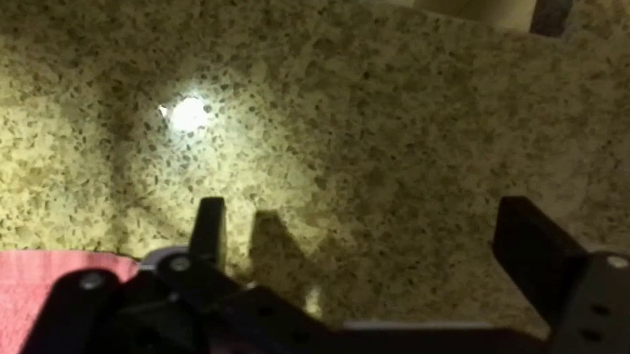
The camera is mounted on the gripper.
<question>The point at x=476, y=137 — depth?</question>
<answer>About 19.7 centimetres.</answer>
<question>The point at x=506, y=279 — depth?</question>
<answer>About 19.8 centimetres.</answer>
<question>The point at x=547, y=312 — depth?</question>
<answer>About 14.0 centimetres.</answer>
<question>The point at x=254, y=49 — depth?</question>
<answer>About 19.6 centimetres.</answer>
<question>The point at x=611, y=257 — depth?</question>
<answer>About 12.7 centimetres.</answer>
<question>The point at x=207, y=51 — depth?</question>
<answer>About 19.6 centimetres.</answer>
